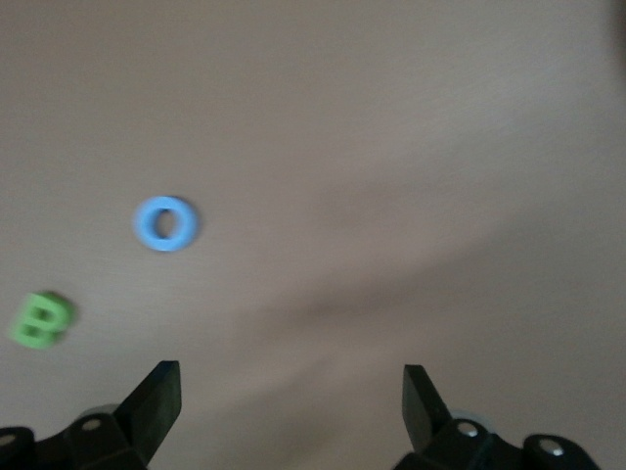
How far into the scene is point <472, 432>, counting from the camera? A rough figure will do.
4 inches

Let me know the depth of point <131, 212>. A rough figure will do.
9 inches

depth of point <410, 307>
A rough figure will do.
9 inches

